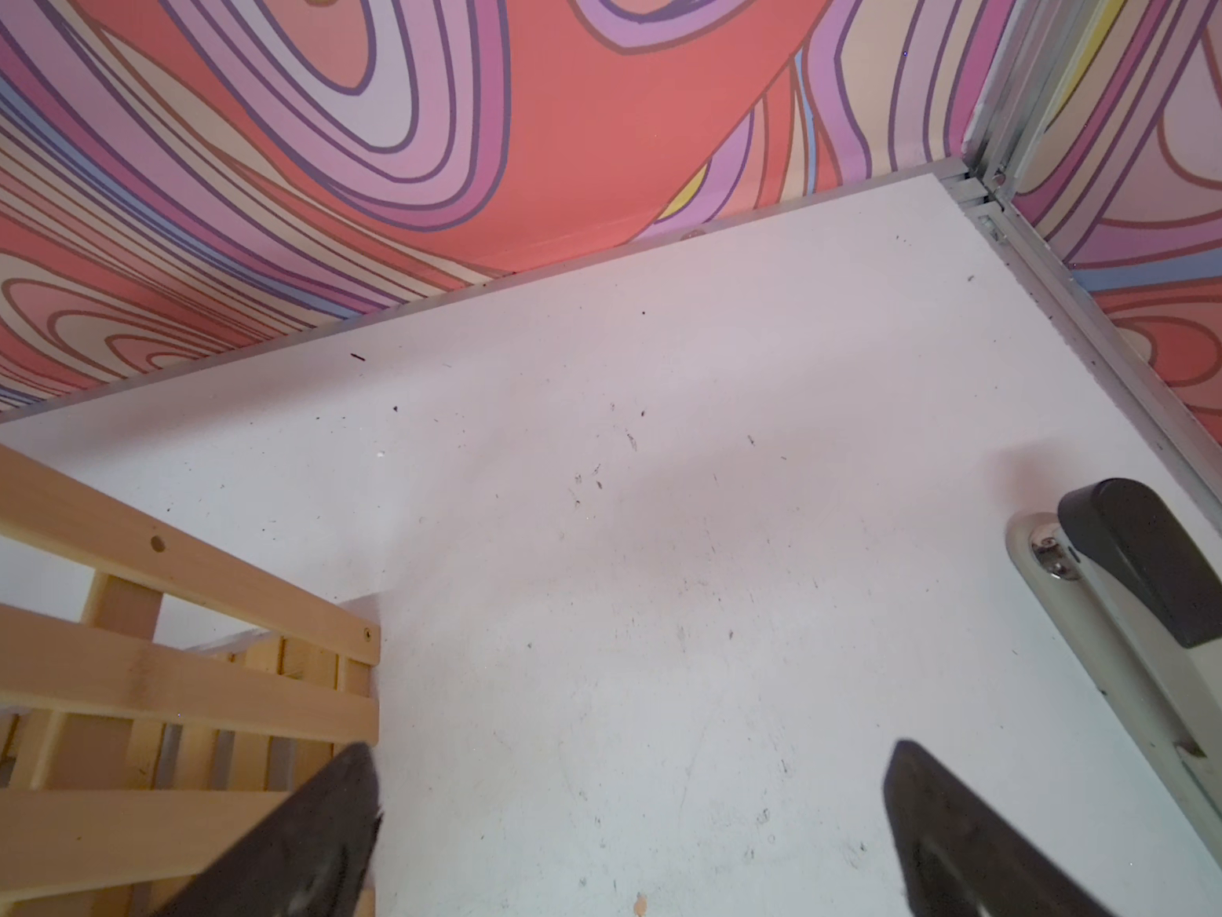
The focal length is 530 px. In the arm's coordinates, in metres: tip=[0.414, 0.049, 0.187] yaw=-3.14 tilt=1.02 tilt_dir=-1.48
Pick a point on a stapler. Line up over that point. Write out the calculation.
Stapler: at (1180, 653)
Going straight down, the gripper lands at: (686, 801)
Error right in the image ≈ 0.196 m
Error up in the image ≈ 0.047 m
Image right, in the arm's axes = (cos(yaw), sin(yaw)) = (cos(-3.14), sin(-3.14)) = (-1.000, -0.002)
Image up, in the arm's axes = (-sin(yaw), cos(yaw)) = (0.002, -1.000)
Move = error right × image right + error up × image up = 0.196 × (-1.000, -0.002) + 0.047 × (0.002, -1.000) = (-0.196, -0.047) m
Target = tip + move = (0.414, 0.049) + (-0.196, -0.047) = (0.218, 0.002) m
Distance to move = √((-0.196)² + (-0.047)²) = 0.202 m
Lined up before the move (within 0.02 m)? 0.202 ≥ 0.02, so no
